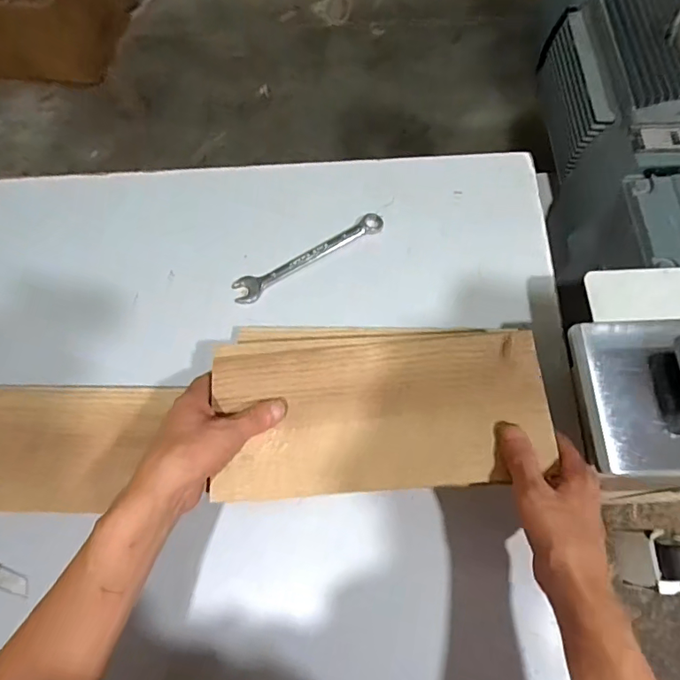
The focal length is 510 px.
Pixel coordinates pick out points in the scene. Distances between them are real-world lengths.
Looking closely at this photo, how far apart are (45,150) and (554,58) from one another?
1662 mm

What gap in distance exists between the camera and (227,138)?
1.771 metres

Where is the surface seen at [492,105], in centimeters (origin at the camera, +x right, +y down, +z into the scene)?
(57.8, -88.7, 191.3)

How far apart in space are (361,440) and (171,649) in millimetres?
267

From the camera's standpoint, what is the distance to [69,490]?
52.3cm

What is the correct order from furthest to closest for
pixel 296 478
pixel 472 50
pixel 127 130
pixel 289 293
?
pixel 472 50
pixel 127 130
pixel 289 293
pixel 296 478

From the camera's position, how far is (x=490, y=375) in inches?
18.00

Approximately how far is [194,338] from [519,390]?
0.361 metres

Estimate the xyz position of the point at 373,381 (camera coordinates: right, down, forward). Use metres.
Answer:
(0.030, 0.038, 0.461)

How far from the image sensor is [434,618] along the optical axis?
0.469 m

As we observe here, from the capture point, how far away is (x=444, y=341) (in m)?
0.478

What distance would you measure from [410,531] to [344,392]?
0.518 feet

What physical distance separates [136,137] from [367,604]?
1829mm

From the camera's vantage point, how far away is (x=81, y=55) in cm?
179.8

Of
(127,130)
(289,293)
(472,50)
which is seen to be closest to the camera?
(289,293)

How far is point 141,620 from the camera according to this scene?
1.585 feet

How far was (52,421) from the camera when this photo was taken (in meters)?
0.542

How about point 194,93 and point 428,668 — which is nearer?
point 428,668

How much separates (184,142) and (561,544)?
1.877 meters

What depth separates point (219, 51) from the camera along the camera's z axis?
185.3 cm

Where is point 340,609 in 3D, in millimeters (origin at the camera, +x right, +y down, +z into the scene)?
(0, 257, 481)

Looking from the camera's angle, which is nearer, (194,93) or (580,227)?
(580,227)

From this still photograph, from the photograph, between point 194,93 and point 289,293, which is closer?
point 289,293
